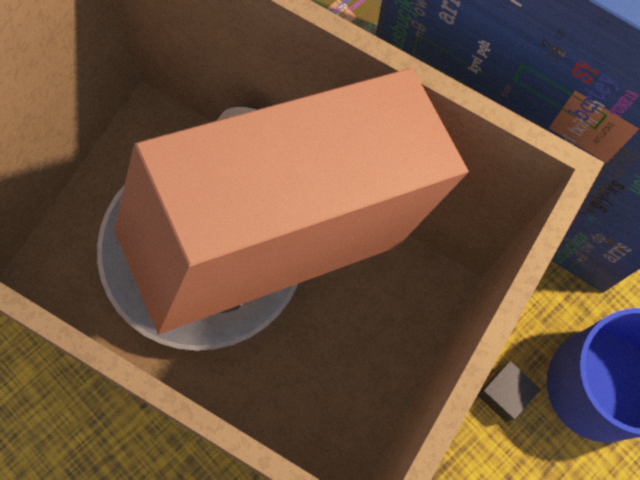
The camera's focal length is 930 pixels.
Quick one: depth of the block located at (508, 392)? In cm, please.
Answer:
59.3 centimeters
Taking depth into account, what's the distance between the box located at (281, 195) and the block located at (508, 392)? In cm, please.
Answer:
27.1 centimeters
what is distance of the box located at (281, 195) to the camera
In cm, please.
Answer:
39.0 centimeters
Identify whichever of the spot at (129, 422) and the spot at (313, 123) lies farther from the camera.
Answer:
the spot at (129, 422)
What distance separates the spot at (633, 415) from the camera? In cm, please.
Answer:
61.3 centimeters
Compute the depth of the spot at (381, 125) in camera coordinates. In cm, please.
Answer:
42.0 centimeters
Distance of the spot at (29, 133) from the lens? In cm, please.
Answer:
55.4 centimeters
